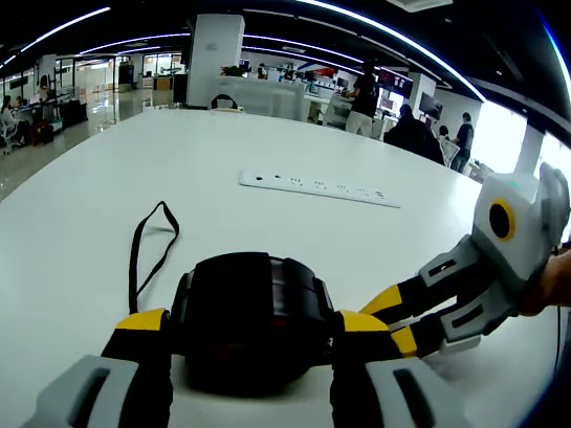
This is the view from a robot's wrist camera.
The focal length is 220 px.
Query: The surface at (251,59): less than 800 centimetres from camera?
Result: yes
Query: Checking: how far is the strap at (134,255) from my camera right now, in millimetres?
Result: 167 millimetres
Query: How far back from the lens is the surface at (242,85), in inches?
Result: 33.5 inches
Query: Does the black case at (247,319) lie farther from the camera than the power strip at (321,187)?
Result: no
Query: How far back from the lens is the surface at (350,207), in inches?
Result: 13.0 inches
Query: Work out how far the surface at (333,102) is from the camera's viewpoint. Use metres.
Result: 2.727 metres
